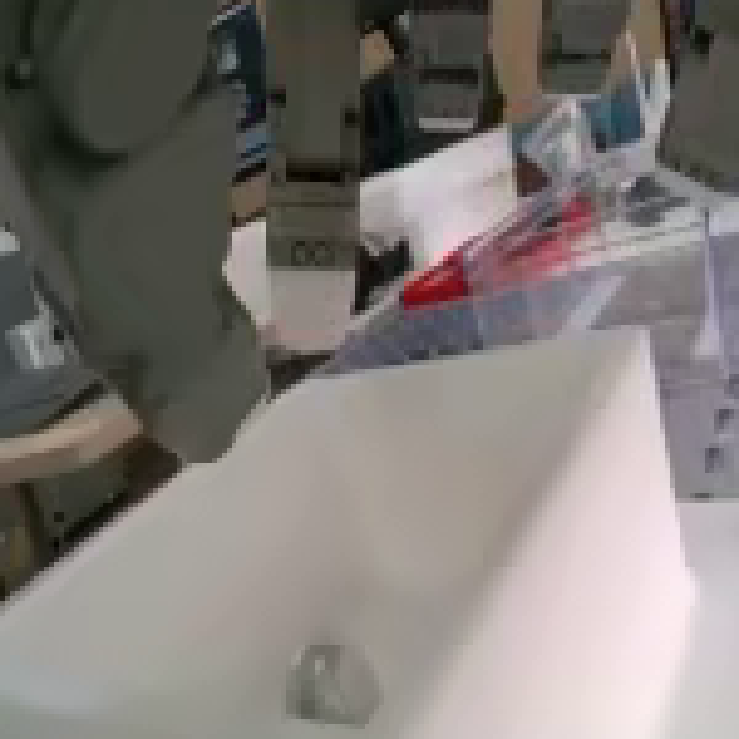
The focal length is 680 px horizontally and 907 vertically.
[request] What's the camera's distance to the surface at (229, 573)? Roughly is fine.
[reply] The camera is 0.17 m from the surface at (229, 573).
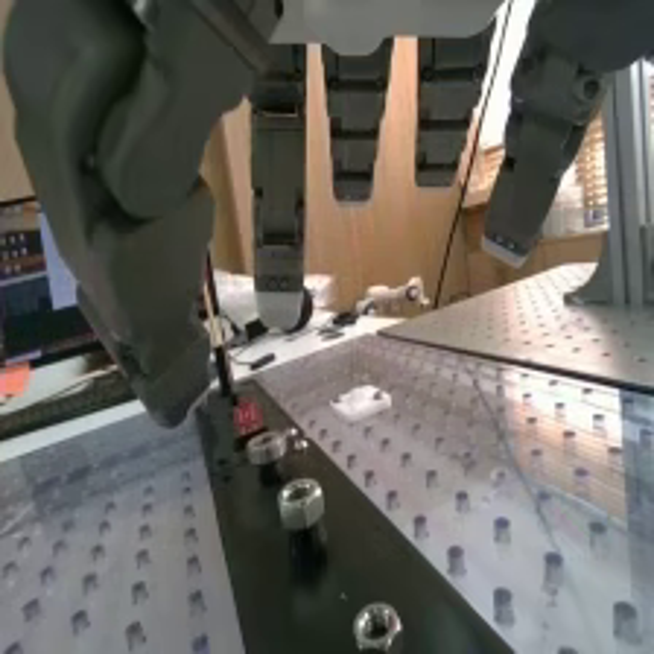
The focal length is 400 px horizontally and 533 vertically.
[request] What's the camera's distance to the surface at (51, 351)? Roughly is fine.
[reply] The camera is 0.98 m from the surface at (51, 351).
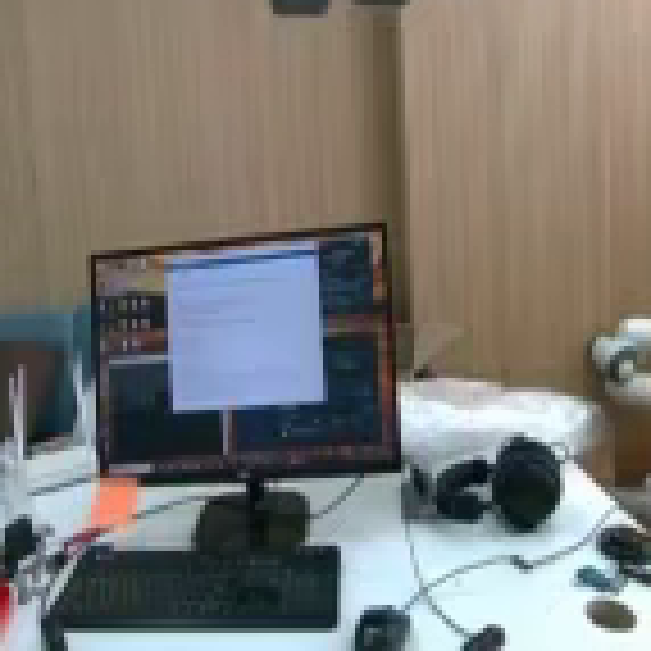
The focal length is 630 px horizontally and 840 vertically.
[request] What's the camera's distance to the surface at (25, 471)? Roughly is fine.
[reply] The camera is 1.22 m from the surface at (25, 471).
